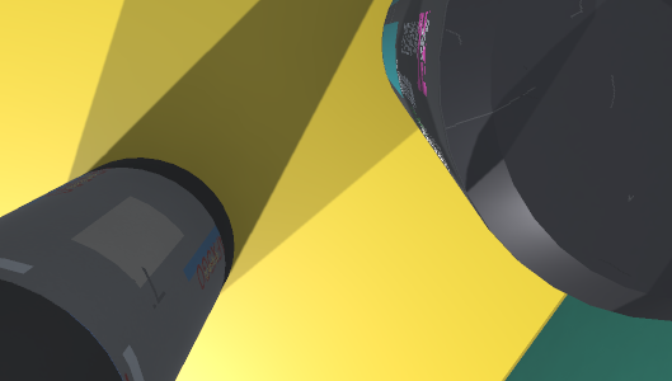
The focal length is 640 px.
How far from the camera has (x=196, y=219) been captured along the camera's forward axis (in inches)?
6.82

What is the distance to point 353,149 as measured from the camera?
0.19 m

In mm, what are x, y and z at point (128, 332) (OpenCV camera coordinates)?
(-36, 25, 117)

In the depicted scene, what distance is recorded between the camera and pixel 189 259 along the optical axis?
156mm

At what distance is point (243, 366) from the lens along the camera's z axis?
212 mm

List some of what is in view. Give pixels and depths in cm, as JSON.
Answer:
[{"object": "bottle", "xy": [38, 334], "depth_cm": 9.8}]

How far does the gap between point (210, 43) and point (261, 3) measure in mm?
19

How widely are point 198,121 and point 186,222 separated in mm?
39

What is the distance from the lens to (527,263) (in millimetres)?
63

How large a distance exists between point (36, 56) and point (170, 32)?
39 millimetres

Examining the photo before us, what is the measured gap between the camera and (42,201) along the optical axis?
14.8cm

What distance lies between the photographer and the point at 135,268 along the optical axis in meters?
0.13

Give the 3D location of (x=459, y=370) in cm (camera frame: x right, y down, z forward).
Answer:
(4.1, 6.0, 21.0)

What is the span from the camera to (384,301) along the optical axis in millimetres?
205
